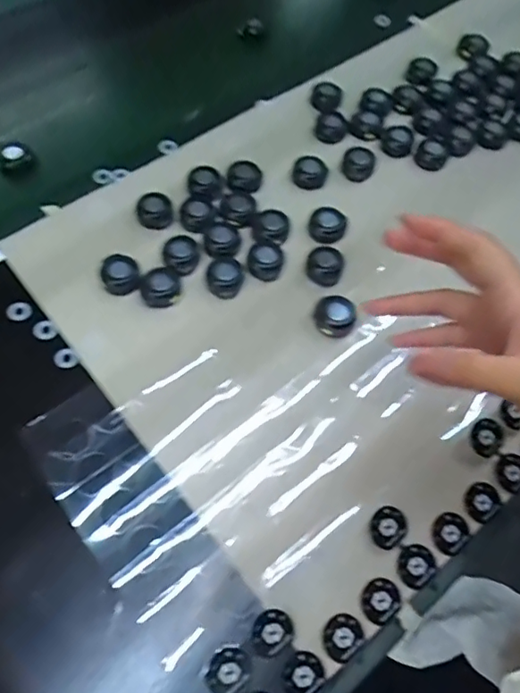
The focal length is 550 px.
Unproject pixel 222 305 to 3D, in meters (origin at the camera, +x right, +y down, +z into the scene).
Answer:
(-0.028, -0.030, 0.402)

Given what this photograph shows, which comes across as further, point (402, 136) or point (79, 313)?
point (402, 136)

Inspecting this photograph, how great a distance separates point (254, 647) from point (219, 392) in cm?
15.2

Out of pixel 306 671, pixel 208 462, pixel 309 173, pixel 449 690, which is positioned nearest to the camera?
pixel 306 671

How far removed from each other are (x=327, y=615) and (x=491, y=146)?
40.4 centimetres

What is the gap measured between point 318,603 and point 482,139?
0.40 meters

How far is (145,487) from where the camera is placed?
0.34m

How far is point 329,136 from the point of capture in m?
0.47

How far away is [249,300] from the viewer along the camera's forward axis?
40.6 cm

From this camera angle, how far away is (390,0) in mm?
593

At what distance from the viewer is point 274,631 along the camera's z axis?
0.971 feet

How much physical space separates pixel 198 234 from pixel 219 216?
0.083 ft

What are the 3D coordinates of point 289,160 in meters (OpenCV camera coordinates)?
(0.025, -0.155, 0.459)

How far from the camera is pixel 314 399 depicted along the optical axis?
354 mm

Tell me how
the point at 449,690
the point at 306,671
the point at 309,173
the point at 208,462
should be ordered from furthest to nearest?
1. the point at 309,173
2. the point at 449,690
3. the point at 208,462
4. the point at 306,671

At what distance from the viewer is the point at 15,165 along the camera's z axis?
47.1 centimetres

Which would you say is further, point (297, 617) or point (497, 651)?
point (497, 651)

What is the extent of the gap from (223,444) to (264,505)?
4.5 centimetres

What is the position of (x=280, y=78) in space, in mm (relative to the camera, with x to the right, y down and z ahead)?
(31, -411, 848)

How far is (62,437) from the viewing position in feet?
1.12

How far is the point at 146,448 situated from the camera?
1.152 ft

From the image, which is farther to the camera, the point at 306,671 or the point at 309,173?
the point at 309,173

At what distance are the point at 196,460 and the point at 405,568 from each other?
0.14 meters
